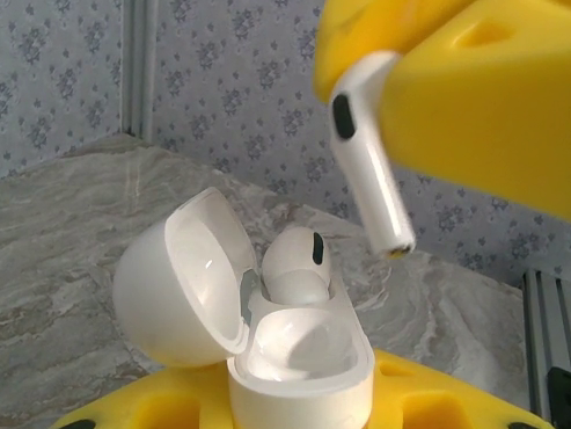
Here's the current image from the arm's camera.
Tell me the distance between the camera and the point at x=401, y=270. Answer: 624 millimeters.
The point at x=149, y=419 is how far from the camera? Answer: 69 millimeters.
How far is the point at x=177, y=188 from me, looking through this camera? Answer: 695 millimeters.
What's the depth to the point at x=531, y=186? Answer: 64 millimeters.
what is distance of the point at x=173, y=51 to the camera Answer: 787 millimeters.
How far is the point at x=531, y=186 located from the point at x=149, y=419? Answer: 66 millimeters.
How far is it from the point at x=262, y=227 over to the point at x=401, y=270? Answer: 202 millimeters.
